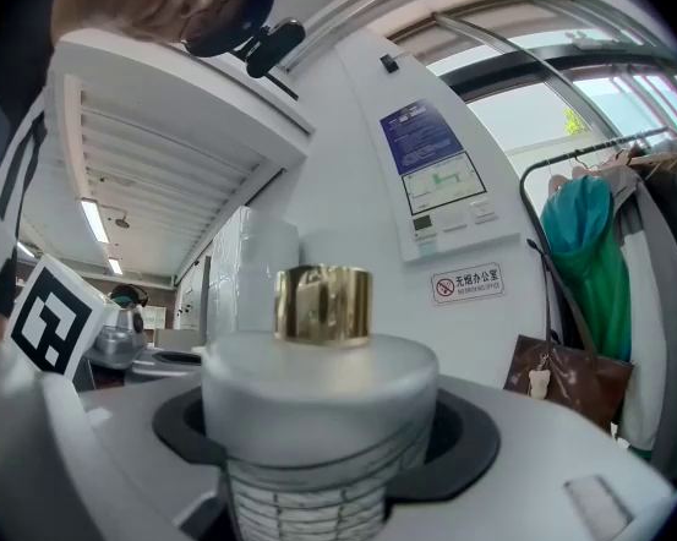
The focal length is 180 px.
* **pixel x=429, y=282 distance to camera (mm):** 656
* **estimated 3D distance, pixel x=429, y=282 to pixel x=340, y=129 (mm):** 1143
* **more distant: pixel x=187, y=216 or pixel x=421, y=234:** pixel x=187, y=216
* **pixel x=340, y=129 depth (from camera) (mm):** 1101
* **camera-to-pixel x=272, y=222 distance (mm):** 890
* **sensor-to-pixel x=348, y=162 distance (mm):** 1001
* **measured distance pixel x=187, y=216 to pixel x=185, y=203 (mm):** 284
